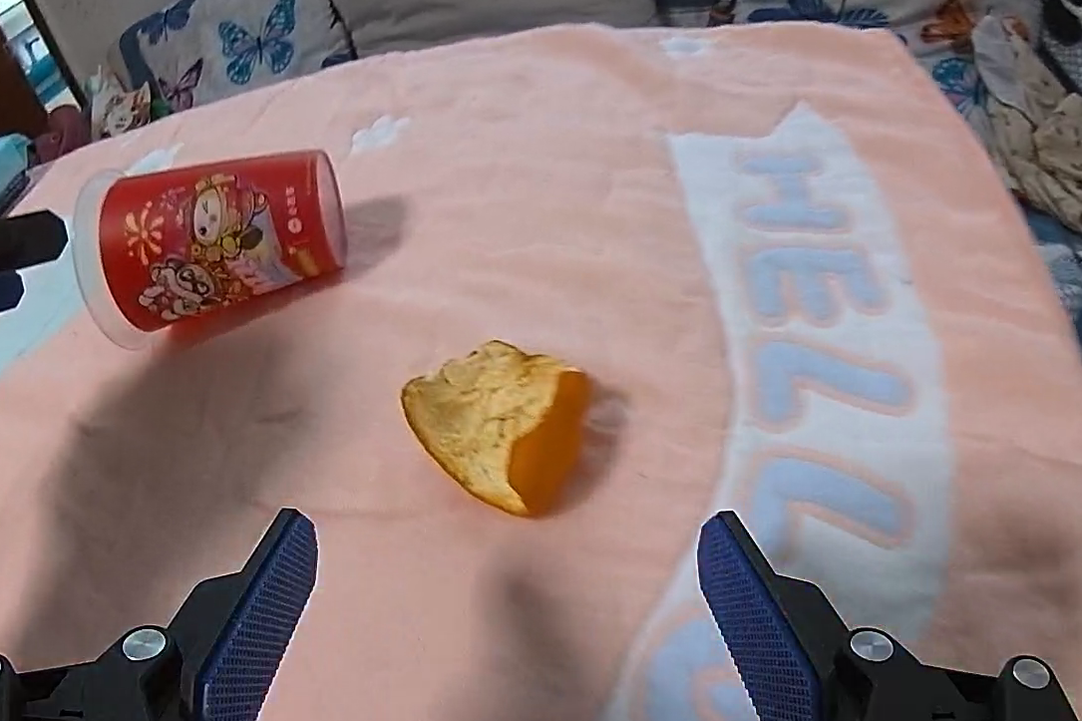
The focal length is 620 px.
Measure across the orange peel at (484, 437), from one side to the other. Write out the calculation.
True size ≈ 4.7 cm
Opposite edges: (462, 489), (522, 350)
Apparent size = sqrt((522 - 462)^2 + (489 - 350)^2) = 151 px
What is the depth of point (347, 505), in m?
0.191
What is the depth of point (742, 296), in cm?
21.1
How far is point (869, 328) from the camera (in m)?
0.188
